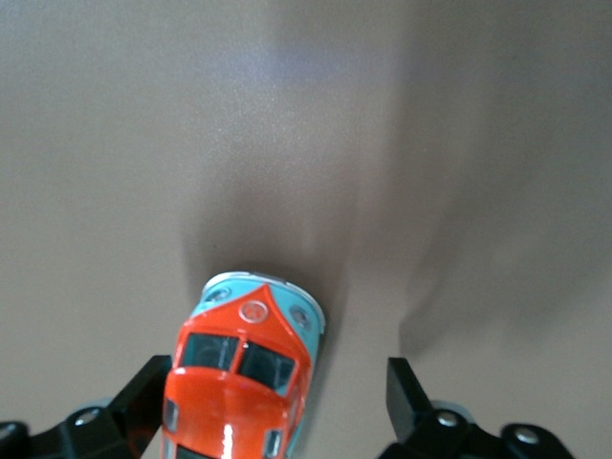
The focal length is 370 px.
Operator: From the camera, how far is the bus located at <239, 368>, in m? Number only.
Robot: 0.11
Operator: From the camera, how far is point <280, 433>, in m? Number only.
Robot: 0.12
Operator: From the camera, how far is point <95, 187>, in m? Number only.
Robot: 0.15
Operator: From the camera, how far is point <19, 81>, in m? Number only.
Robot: 0.14
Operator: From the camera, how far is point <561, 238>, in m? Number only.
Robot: 0.13
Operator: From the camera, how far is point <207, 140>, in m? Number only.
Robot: 0.14
